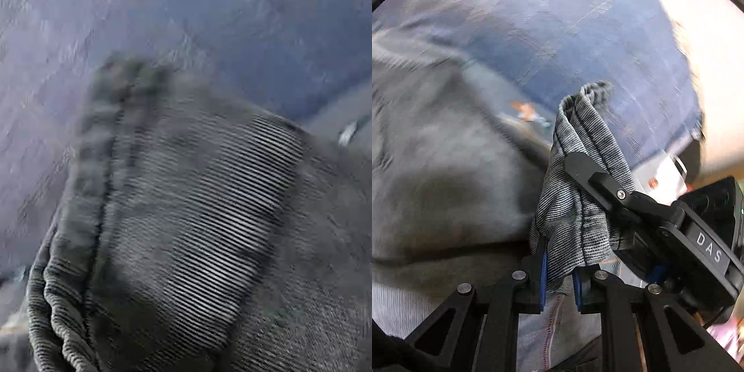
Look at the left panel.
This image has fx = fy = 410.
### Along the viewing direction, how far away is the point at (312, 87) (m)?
about 0.337 m

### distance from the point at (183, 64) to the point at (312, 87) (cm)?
about 11.1 cm

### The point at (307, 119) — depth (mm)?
about 350 mm

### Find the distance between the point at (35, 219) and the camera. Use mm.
about 481 mm

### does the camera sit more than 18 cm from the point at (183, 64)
yes

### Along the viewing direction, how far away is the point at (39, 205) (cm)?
about 46.6 cm

